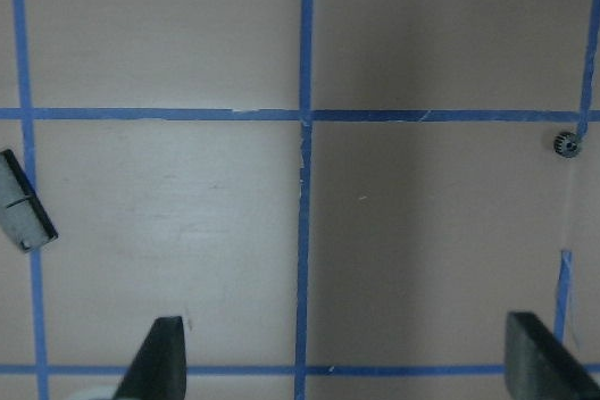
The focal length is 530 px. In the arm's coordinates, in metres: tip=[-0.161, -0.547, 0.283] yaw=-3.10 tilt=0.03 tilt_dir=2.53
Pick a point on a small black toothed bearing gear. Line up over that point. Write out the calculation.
Small black toothed bearing gear: at (566, 144)
Spot straight below the gripper: (310, 156)
Gap right in the image ~ 0.223 m
Gap up in the image ~ 0.008 m
Image right, in the arm's axes = (cos(yaw), sin(yaw)) = (cos(-3.10), sin(-3.10)) = (-0.999, -0.042)
Image up, in the arm's axes = (-sin(yaw), cos(yaw)) = (0.042, -0.999)
Move = gap right * image right + gap up * image up = 0.223 * (-0.999, -0.042) + 0.008 * (0.042, -0.999) = (-0.222, -0.017) m
Goal = tip + move = (-0.161, -0.547) + (-0.222, -0.017) = (-0.383, -0.564) m
Distance to move = sqrt((-0.222)**2 + (-0.017)**2) = 0.223 m
Lined up already (within 0.02 m)? 0.223 >= 0.02, so no
